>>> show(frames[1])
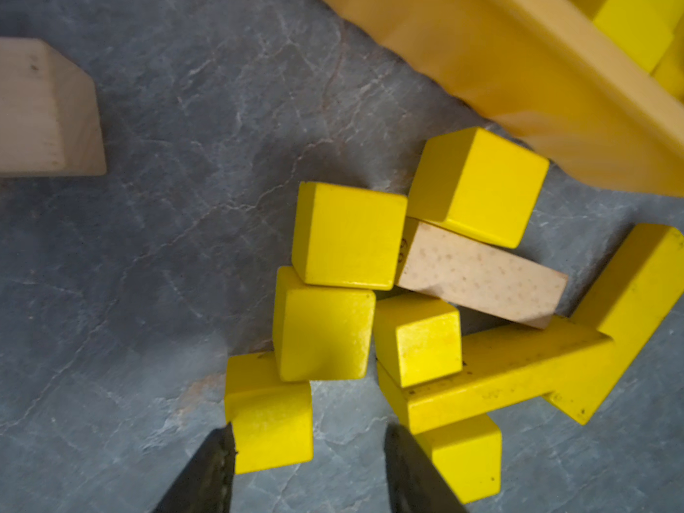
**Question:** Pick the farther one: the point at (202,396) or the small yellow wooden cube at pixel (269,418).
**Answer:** point at (202,396)

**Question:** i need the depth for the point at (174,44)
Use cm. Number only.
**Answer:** 10.4

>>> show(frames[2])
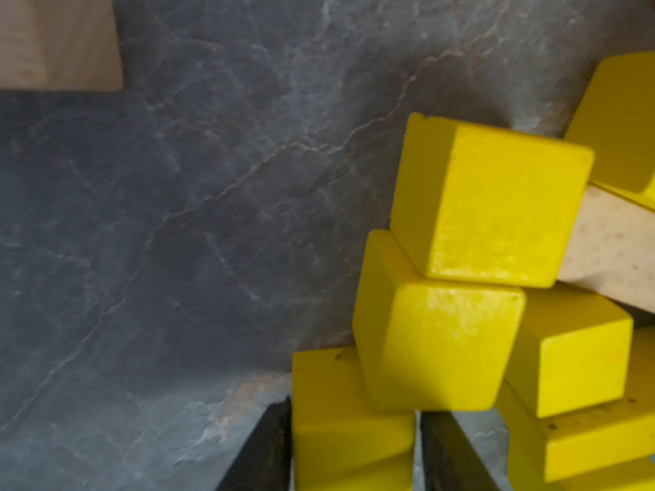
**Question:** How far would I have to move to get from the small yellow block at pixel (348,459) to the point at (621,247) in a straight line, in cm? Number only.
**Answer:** 8.7

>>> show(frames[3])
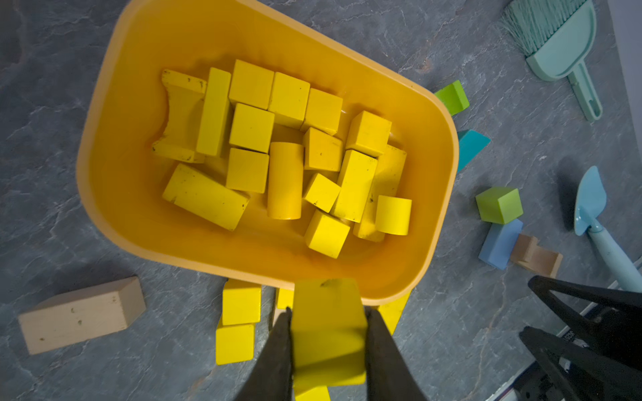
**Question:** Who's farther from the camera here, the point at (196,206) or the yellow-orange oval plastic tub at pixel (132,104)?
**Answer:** point at (196,206)

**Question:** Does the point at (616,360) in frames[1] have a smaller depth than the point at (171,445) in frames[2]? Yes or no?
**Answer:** no

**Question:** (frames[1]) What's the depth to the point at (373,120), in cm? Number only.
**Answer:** 12.9

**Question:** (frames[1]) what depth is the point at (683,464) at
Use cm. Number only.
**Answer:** 22.9

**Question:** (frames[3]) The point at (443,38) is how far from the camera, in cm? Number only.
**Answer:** 24.9

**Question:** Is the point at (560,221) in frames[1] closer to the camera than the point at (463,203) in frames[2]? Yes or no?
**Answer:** no

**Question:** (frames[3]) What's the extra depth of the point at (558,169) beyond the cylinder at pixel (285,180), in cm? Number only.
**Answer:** 11.7

